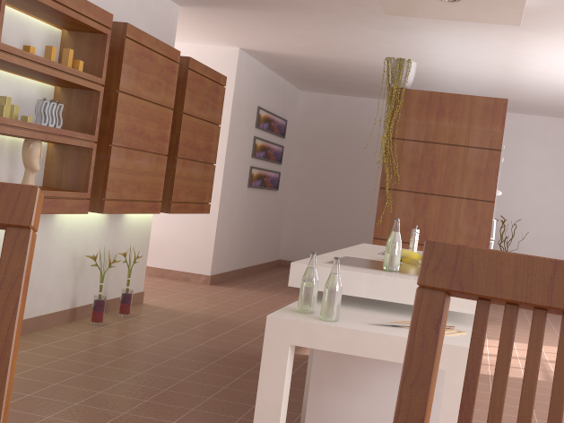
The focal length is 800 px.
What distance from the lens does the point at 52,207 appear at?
174 inches

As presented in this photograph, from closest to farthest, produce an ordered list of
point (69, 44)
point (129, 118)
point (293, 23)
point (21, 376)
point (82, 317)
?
point (21, 376) → point (69, 44) → point (129, 118) → point (82, 317) → point (293, 23)

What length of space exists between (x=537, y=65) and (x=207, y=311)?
3.66 metres

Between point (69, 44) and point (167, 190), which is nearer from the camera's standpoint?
point (69, 44)

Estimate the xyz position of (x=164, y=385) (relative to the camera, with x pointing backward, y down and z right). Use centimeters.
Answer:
(-420, 91, -61)

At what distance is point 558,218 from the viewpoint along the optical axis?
10371 millimetres

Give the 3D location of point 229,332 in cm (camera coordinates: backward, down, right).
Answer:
(-587, 89, -38)

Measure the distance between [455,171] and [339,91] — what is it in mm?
4862

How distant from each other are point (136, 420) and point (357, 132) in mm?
7907

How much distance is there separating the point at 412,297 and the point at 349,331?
514 mm

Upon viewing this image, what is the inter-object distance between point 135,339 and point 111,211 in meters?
0.85

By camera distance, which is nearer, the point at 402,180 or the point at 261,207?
the point at 402,180

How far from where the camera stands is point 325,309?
2855 mm

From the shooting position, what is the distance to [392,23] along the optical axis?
244 inches

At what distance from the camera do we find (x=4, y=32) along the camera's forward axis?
4.28m

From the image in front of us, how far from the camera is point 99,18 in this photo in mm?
4633

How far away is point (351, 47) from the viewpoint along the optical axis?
7.45 meters

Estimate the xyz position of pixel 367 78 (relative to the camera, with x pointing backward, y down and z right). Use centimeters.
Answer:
(-920, -155, 99)

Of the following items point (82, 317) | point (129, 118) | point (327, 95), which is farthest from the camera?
point (327, 95)

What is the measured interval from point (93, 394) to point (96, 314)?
5.58ft

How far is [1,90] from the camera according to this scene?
4.33m

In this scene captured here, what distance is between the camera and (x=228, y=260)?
29.2ft

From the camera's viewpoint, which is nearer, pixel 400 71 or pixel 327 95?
pixel 400 71
